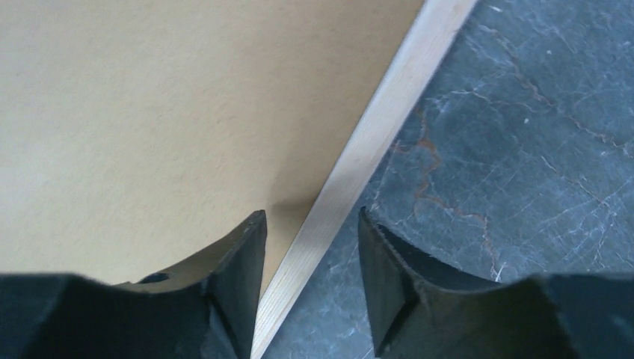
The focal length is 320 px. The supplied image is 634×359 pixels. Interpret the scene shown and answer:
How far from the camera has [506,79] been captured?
14.1 cm

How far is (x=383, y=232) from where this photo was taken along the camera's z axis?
112 mm

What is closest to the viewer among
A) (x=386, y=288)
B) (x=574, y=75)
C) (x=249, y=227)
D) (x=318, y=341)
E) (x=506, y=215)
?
(x=386, y=288)

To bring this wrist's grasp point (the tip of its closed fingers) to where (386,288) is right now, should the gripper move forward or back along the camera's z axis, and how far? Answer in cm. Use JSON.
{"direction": "back", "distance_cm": 5.7}

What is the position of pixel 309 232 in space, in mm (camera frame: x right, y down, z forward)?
(-3, 26, 160)

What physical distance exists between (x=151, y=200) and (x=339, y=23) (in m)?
0.12

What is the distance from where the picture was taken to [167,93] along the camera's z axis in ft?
0.48

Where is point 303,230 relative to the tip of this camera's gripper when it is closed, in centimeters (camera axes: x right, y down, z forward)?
(-0.4, 0.8, 1.1)

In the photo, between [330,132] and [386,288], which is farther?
[330,132]

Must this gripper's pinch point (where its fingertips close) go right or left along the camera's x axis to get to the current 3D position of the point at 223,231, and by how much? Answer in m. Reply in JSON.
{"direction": "left", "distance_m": 0.046}

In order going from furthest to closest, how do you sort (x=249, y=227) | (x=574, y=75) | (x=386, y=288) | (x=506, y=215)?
(x=506, y=215) → (x=574, y=75) → (x=249, y=227) → (x=386, y=288)

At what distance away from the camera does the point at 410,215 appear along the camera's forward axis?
0.545ft

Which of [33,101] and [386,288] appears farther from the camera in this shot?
[33,101]

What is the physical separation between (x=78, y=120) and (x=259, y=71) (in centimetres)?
9.2

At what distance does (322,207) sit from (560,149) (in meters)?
0.11

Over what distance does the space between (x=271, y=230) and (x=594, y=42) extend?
0.541ft

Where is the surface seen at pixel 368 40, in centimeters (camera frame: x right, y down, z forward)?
(2.2, -5.8, 13.2)

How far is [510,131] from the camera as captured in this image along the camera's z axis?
14.8cm

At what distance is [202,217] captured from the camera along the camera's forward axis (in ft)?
0.54

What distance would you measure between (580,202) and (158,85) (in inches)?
8.15

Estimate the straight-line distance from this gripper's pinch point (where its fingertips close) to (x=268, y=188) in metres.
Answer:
0.03

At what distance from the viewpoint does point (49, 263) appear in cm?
18.4

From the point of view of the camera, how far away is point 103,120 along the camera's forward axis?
151 millimetres

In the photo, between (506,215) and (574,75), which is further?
(506,215)

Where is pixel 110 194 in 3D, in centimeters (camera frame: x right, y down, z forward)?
(-10.5, 0.7, 16.5)

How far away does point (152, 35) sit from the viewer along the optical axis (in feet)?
0.45

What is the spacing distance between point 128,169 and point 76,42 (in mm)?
59
